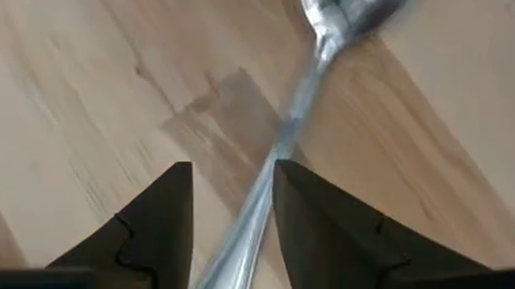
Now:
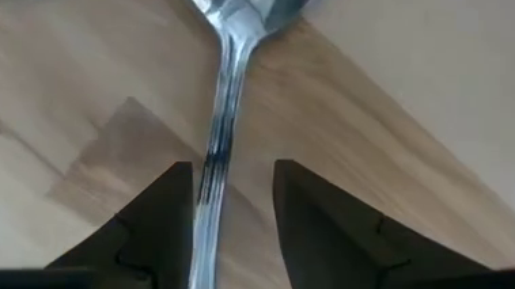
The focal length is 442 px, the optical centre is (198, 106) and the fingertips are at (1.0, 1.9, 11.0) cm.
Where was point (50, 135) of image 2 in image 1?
[177, 83]
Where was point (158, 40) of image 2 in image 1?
[270, 30]
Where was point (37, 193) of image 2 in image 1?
[154, 123]
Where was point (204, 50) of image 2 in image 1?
[301, 44]
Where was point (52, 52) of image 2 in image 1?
[194, 26]
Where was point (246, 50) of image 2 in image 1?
[332, 49]
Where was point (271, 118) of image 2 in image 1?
[338, 102]
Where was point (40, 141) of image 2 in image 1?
[167, 86]
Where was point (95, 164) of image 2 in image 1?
[203, 111]
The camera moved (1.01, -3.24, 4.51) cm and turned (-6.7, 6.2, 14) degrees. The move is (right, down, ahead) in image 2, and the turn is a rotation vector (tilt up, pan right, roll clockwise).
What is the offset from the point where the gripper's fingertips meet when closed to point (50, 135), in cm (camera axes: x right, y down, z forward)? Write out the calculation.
In image 1: (177, 83)
Lens distortion: small
Without the rotation = (177, 83) rotated by (6.7, -6.2, -14) degrees = (117, 42)
Disparity in y = 42 - 135 = -93 px
Pixels from centre = 42 - 106 = -64 px
Depth = (focal length × move down - pixels from centre × move ahead) / disparity = (442 × (-3.24) - (-64) × 4.51) / (-93) = (-1432.08 - (-288.64)) / (-93) = -1143.44 / (-93) = 12.3 cm
Right of the camera = (x - centre x) × depth / focal length = (50 - 198) × 12.3 / 442 = -4.1 cm
Down from the camera = (y - centre y) × depth / focal length = (135 - 106) × 12.3 / 442 = 0.8 cm
Offset = (right, down, depth) - fingertips = (-4.1, 0.8, 12.3) - (1.0, 1.9, 11.0) = (-5.1, -1.1, 1.3) cm
Would the fingertips close on that exact spot? no
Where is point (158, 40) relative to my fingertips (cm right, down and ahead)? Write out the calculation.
In image 1: (270, 30)
Lens distortion: small
Without the rotation = (270, 30) rotated by (6.7, -6.2, -14) degrees = (196, -33)
Disparity in y = -33 - 40 = -73 px
Pixels from centre = -33 - 106 = -139 px
Depth = (focal length × move down - pixels from centre × move ahead) / disparity = (442 × (-3.24) - (-139) × 4.51) / (-73) = (-1432.08 - (-626.89)) / (-73) = -805.19 / (-73) = 11.0 cm
Right of the camera = (x - centre x) × depth / focal length = (158 - 198) × 11.0 / 442 = -1.0 cm
Down from the camera = (y - centre y) × depth / focal length = (40 - 106) × 11.0 / 442 = -1.6 cm
Offset = (right, down, depth) - fingertips = (-1.0, -1.6, 11.0) - (1.0, 1.9, 11.0) = (-2.0, -3.5, 0.0) cm
Would the fingertips close on that exact spot? no
